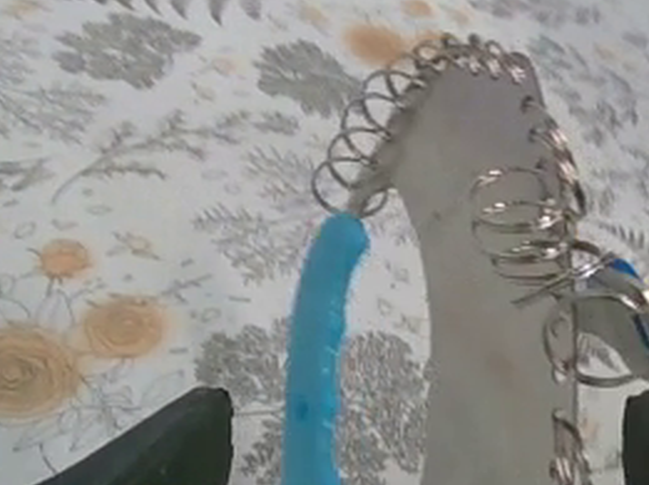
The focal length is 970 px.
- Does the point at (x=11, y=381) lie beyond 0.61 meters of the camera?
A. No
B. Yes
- A
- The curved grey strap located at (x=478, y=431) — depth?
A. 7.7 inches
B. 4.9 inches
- A
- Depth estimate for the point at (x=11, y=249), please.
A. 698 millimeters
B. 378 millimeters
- B
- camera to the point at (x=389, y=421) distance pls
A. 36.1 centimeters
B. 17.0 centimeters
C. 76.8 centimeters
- A
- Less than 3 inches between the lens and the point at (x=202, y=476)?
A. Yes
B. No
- B
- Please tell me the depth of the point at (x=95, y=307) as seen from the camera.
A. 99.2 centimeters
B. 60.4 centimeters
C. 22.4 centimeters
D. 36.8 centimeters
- D
